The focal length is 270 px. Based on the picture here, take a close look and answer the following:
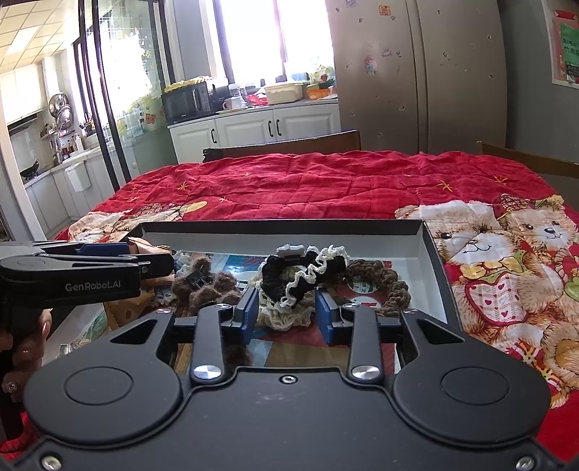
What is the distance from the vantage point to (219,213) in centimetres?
37.9

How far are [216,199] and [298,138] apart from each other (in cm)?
139.0

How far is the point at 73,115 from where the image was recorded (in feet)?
8.65

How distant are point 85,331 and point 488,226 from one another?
17.64 inches

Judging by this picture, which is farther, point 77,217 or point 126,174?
point 77,217

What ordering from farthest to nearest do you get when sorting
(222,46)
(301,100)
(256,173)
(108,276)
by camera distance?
(222,46)
(301,100)
(256,173)
(108,276)

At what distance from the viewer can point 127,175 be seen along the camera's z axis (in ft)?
5.56

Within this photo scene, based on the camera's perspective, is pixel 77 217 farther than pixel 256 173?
Yes

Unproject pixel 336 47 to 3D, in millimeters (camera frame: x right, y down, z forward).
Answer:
(228, -857, 1059)

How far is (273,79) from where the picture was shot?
1.92 metres

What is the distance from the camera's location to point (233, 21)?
69.99 inches

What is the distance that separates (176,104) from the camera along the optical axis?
1.85 m

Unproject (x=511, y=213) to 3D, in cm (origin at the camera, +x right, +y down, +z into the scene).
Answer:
(29.0, -1.9, 26.0)

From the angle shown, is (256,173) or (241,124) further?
(241,124)

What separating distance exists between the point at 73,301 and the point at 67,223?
12.939ft

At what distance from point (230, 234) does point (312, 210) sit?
11.5cm

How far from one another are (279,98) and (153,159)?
1.13 m

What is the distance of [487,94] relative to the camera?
93.4 cm

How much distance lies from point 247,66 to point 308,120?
901 mm

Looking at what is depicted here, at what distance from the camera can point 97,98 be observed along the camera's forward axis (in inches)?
52.25

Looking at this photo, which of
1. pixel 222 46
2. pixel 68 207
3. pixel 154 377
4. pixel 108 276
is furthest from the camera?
pixel 68 207

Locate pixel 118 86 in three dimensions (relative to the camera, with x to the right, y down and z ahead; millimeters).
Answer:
(-1257, -1050, 1507)

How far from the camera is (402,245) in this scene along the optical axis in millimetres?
229
